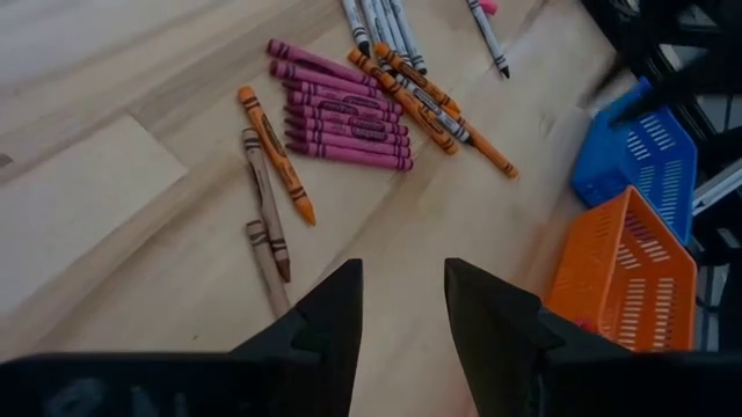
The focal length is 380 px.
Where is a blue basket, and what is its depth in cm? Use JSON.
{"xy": [638, 151], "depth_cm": 44.6}
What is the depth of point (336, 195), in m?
0.24
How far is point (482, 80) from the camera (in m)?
0.35
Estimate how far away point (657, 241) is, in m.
0.35
